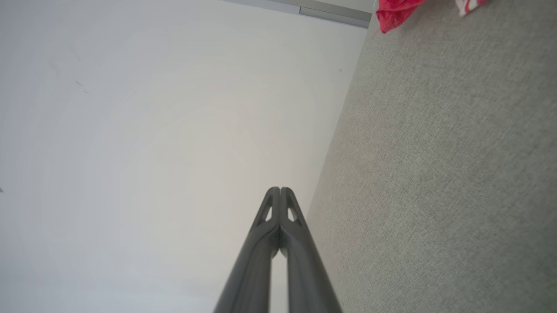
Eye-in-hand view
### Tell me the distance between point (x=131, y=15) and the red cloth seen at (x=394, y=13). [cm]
53.7

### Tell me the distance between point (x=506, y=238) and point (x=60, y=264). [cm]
102.0

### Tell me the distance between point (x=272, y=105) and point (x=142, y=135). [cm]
34.0

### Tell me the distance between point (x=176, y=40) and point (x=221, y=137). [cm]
24.6

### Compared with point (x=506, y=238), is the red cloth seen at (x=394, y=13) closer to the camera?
No.

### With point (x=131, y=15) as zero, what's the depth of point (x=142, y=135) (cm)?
8.5

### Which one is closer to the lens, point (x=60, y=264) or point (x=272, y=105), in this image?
point (x=272, y=105)

